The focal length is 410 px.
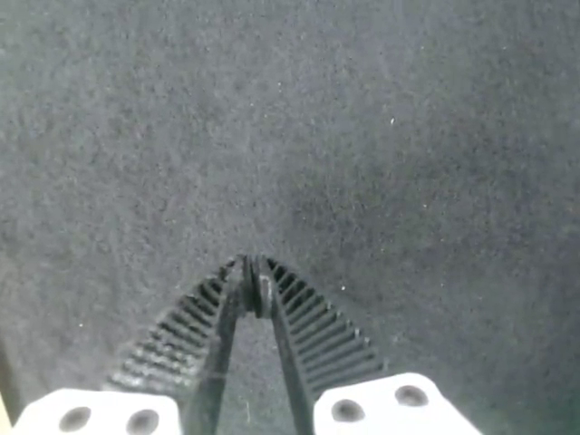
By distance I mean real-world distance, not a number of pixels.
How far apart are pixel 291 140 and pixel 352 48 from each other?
3.9cm

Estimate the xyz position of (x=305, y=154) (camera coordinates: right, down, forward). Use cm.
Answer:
(0.8, -2.0, 14.7)

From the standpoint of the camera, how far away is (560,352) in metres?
0.15

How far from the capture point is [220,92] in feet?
0.48

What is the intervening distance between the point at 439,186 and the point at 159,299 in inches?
4.28

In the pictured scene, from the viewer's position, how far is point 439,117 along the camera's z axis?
145 millimetres

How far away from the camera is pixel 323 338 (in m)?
0.09

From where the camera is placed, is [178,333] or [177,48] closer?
[178,333]

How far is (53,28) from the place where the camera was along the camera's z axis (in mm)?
150

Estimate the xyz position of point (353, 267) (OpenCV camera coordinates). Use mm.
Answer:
(25, 20, 148)

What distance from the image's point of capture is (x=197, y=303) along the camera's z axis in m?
0.10

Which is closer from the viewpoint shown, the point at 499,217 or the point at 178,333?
the point at 178,333

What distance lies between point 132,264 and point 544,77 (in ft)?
0.53

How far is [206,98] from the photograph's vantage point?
0.486 ft

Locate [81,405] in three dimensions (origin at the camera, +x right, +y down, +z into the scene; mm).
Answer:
(-37, 35, 74)

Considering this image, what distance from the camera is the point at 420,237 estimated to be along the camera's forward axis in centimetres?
14.6

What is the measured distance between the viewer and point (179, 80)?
5.84 inches

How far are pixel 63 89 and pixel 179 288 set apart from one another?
84 mm

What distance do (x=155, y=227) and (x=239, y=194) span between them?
33mm

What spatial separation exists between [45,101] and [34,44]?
2.1cm
